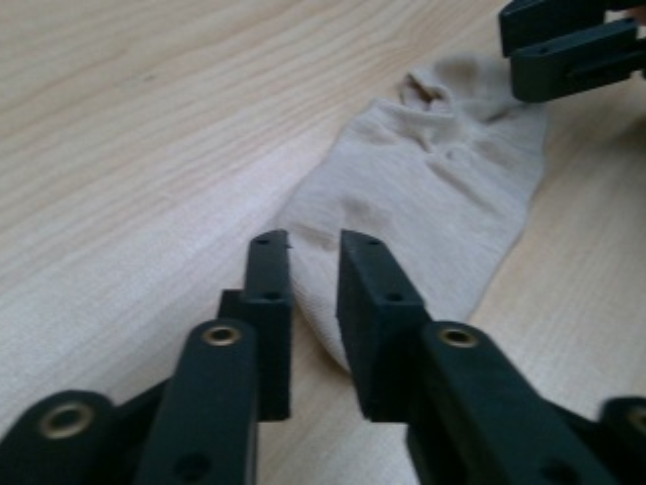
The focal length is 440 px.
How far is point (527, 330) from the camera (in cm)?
15.8
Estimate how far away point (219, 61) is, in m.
0.204
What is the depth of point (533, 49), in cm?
17.3
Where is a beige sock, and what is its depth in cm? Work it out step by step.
Location: (426, 176)
Endpoints: (336, 146), (495, 270)
Span in pixels = sqrt((495 - 336)^2 + (270 - 146)^2) = 202 px
Actual span ≈ 8.0 cm
Distance = focal length * actual span / span in pixels = 440 * 8.0 / 202 = 17.4 cm
